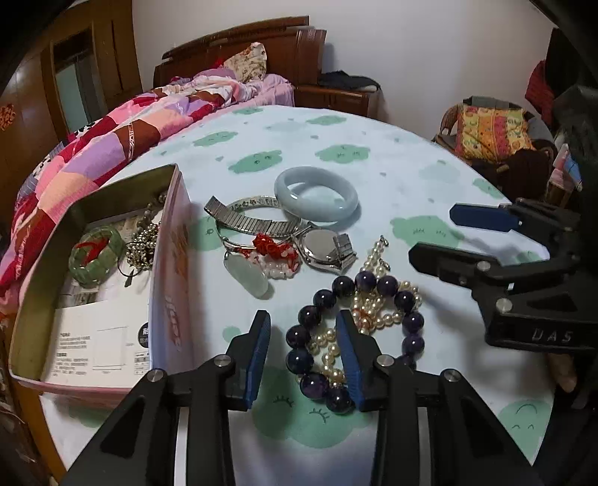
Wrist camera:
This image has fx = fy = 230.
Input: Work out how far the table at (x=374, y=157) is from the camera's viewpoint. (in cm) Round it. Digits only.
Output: 25
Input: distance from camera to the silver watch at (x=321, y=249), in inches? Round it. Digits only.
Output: 6
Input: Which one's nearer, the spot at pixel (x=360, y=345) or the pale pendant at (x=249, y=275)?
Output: spot at pixel (x=360, y=345)
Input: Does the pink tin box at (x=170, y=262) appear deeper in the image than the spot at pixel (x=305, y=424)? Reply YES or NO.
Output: YES.
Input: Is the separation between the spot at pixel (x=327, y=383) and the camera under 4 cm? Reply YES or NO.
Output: NO.
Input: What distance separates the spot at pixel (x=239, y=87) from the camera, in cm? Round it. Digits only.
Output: 99
